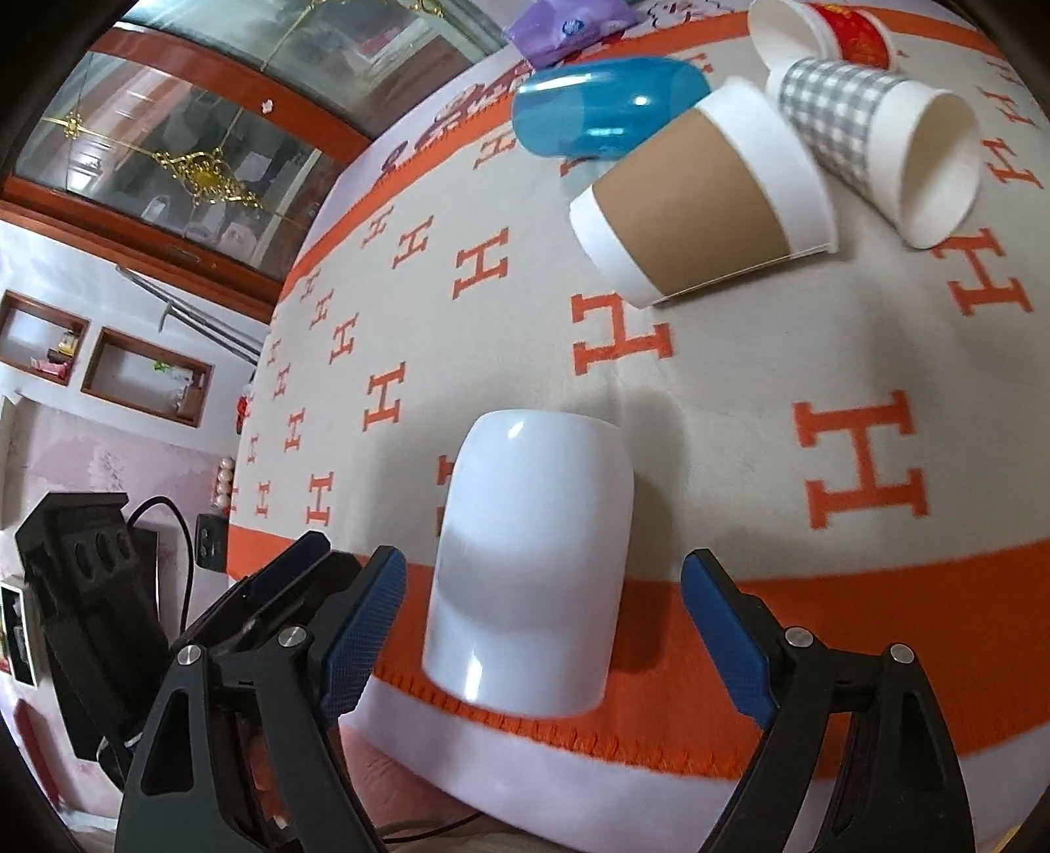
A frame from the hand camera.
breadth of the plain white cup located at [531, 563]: 6 centimetres.
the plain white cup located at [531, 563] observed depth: 11 centimetres.
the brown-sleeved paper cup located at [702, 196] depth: 10 centimetres.
